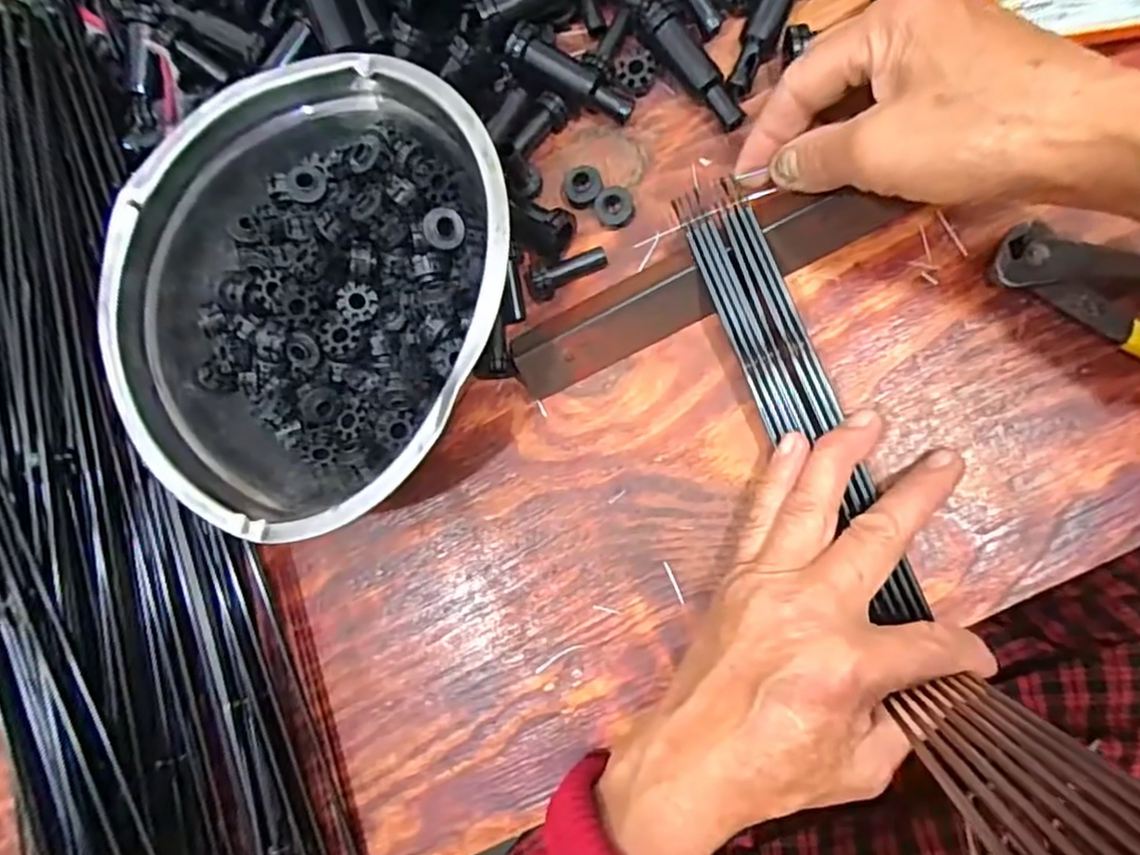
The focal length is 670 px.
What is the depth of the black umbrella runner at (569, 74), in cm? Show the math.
Opposite edges: (505, 44), (630, 116)
Real size ≈ 7.0 cm
Size in the image = √((630 − 505)² + (116 − 44)²) = 144 px
Distance from the camera = focal length × real size ÷ size in the image = 670 × 7.0 ÷ 144 = 32.6 cm
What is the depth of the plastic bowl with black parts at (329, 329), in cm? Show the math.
Opposite edges: (310, 58), (310, 539)
Real size ≈ 22.0 cm
Size in the image = 539 − 58 = 481 px
Distance from the camera = focal length × real size ÷ size in the image = 670 × 22.0 ÷ 481 = 30.6 cm
